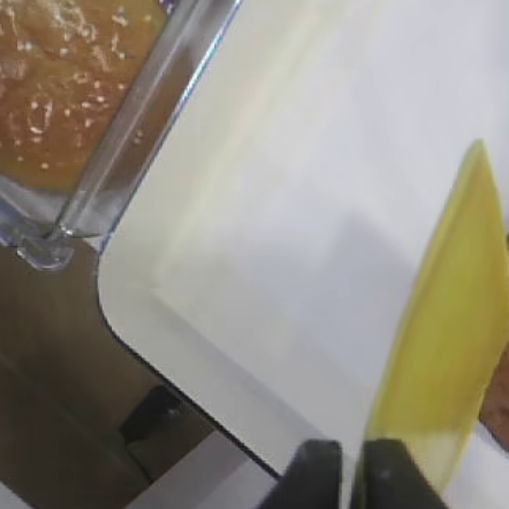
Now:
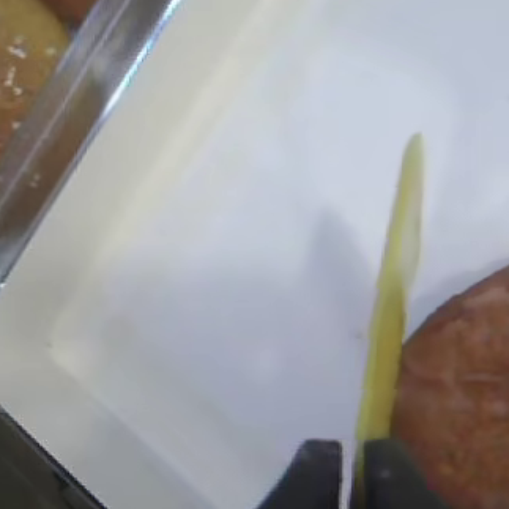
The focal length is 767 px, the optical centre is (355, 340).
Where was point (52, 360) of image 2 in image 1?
[156, 299]
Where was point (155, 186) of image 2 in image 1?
[241, 138]
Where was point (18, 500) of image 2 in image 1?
[86, 452]
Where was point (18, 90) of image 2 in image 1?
[121, 55]
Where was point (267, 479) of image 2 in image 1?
[353, 397]
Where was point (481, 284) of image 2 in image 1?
out of view
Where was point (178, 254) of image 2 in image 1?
[265, 199]
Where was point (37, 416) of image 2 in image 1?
[149, 347]
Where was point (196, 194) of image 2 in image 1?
[279, 143]
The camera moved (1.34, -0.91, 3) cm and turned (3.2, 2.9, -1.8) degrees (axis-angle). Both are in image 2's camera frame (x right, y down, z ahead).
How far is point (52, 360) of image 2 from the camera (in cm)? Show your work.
Match in image 1: (156, 299)
Lens distortion: small
With the camera's turn undone = (156, 299) rotated by (-3.2, -2.9, 1.8) degrees = (115, 335)
Disparity in x = 115 - 52 = 63 px
Pixels from centre = 115 - 355 = -240 px
Depth = (focal length * move right - pixels from centre * move ahead) / disparity = (767 * 1.34 - (-240) * 3) / 63 = (1027.78 - (-720)) / 63 = 1747.78 / 63 = 27.7 cm
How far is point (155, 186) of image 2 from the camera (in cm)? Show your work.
Match in image 1: (241, 138)
Lens distortion: small
With the camera's turn undone = (241, 138) rotated by (-3.2, -2.9, 1.8) degrees = (208, 178)
Disparity in x = 208 - 155 = 53 px
Pixels from centre = 208 - 355 = -147 px
Depth = (focal length * move right - pixels from centre * move ahead) / disparity = (767 * 1.34 - (-147) * 3) / 53 = (1027.78 - (-441)) / 53 = 1468.78 / 53 = 27.7 cm
